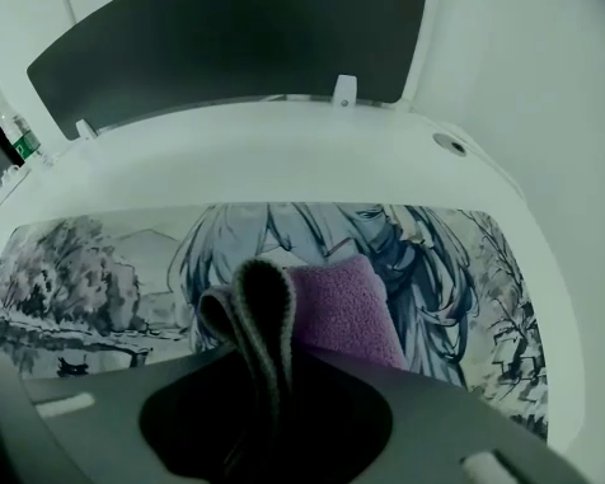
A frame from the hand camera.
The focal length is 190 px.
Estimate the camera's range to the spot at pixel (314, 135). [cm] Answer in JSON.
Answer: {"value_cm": 25.0}
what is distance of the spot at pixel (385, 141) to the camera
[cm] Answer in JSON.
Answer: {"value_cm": 26.0}
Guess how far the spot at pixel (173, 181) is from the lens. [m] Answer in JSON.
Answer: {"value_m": 0.185}
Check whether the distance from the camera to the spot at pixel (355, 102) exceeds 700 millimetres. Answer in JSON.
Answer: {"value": false}
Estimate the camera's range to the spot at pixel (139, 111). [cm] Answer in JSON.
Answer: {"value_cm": 26.8}
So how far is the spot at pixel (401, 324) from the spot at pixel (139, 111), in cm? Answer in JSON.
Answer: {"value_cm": 54.2}
